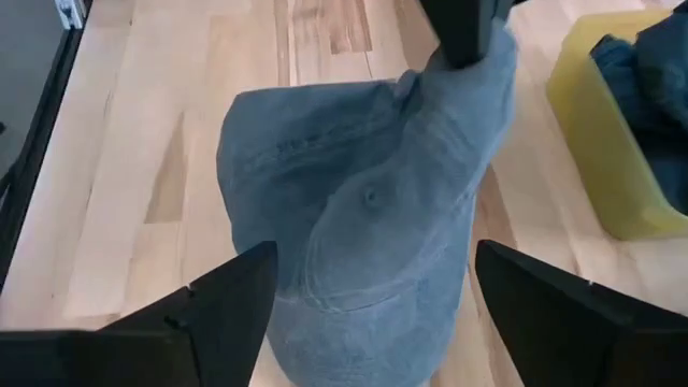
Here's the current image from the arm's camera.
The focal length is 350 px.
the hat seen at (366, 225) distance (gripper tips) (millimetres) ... 19
